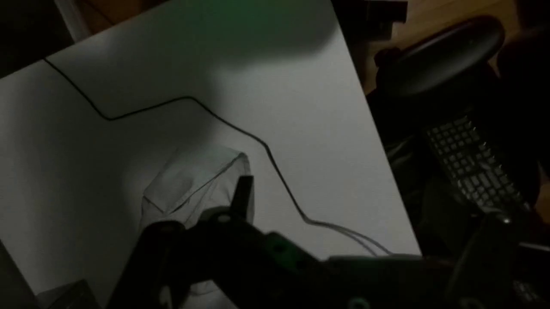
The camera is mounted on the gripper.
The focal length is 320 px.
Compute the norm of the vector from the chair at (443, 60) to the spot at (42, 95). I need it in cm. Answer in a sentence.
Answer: The direct distance between the chair at (443, 60) and the spot at (42, 95) works out to 82.1 centimetres.
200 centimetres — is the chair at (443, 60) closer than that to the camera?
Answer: Yes.
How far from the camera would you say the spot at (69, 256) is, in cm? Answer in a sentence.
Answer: The spot at (69, 256) has a depth from the camera of 67.2 centimetres.
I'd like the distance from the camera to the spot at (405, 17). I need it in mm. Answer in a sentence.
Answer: The estimated depth of the spot at (405, 17) from the camera is 1294 millimetres.
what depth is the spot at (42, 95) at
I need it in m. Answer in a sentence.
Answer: The depth of the spot at (42, 95) is 0.604 metres.
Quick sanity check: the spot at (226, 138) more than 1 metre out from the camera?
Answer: No.
